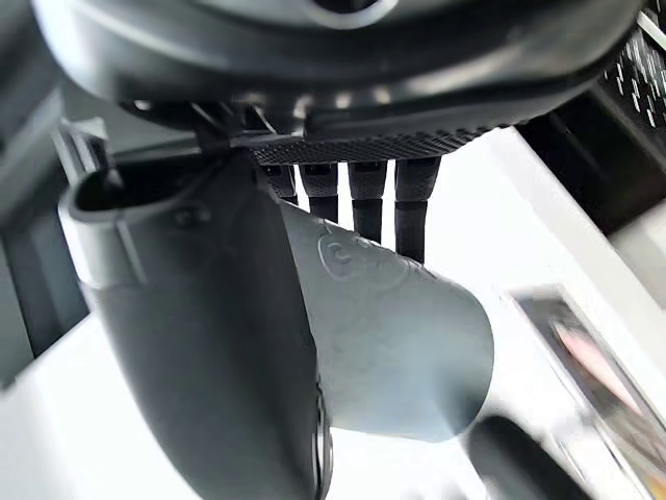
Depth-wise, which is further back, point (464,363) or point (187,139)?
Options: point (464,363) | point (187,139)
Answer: point (464,363)
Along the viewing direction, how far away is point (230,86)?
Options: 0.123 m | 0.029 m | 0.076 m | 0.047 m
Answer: 0.047 m
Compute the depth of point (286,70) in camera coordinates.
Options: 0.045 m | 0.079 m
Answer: 0.045 m
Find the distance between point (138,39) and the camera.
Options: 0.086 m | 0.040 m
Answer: 0.040 m
